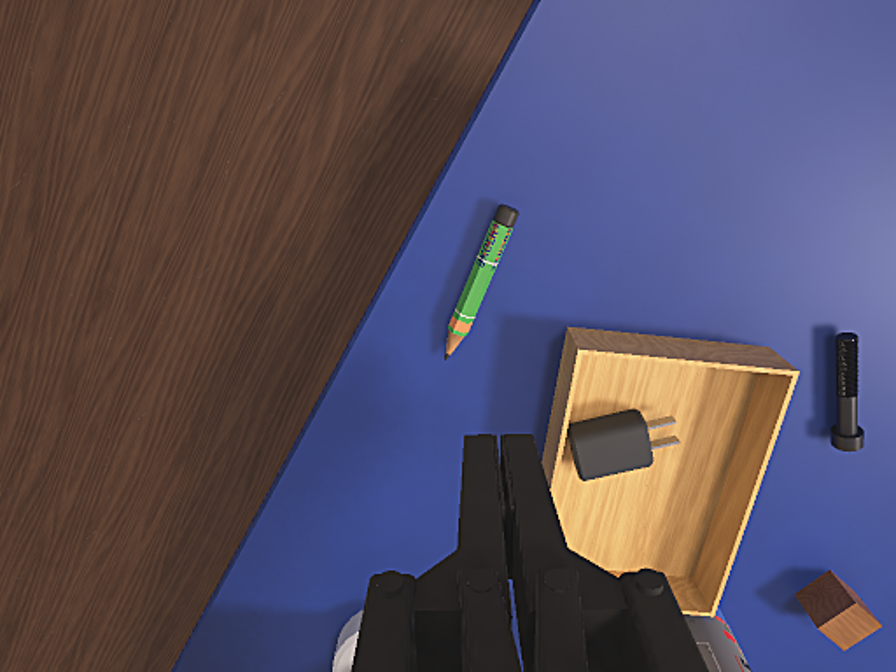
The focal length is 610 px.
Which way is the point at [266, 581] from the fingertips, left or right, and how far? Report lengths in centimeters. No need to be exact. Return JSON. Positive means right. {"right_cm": -13}
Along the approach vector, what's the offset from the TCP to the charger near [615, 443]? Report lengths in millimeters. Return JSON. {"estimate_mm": 145}
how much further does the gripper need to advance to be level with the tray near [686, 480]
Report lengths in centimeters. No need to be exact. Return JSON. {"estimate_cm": 16}
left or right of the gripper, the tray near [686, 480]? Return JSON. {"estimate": "right"}
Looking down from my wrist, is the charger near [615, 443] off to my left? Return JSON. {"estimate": false}
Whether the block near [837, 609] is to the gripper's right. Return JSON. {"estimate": true}
